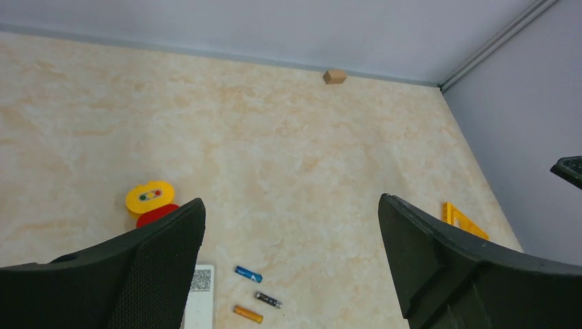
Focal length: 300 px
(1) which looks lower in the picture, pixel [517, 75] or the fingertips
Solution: In the picture, the fingertips appear lower than pixel [517, 75].
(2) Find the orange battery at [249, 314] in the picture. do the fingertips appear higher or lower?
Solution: In the picture, the fingertips appear higher than the orange battery at [249, 314].
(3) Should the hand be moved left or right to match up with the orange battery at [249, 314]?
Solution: Looks like left.
